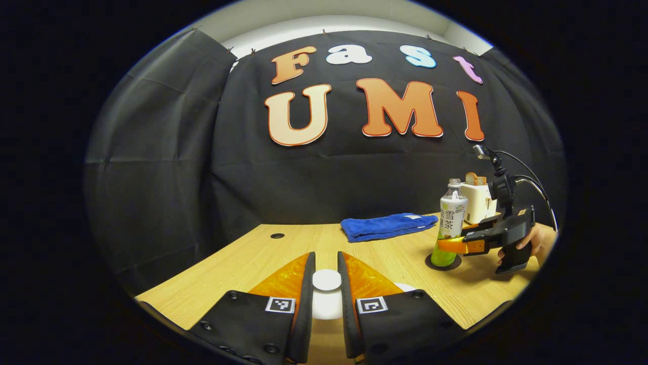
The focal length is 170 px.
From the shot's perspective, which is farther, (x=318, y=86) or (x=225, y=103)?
(x=225, y=103)

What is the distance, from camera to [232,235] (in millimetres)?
775

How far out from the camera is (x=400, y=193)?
64.7 cm

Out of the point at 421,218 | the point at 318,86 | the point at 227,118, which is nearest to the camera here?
the point at 421,218

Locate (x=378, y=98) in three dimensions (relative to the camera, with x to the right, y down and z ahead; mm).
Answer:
(242, -429, 590)

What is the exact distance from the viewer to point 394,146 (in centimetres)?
61.8

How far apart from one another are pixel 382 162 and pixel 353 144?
15.0 centimetres

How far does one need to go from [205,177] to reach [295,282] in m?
0.811

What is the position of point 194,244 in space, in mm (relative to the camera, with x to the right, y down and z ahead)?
(-546, 285, 474)

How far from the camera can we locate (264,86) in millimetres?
708

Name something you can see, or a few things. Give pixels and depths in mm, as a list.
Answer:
- folded blue towel [387,225]: 556 mm
- wooden table [243,263]: 363 mm
- white teacup lid [326,280]: 100 mm

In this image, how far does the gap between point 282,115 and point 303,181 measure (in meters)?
0.376

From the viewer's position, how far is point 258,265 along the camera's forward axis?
0.362 metres

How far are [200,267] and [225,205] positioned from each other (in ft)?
1.733

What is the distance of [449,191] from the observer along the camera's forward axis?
26.2cm

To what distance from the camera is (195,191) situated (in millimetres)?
552

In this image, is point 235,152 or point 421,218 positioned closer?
point 421,218

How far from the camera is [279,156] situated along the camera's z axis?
70.8 centimetres
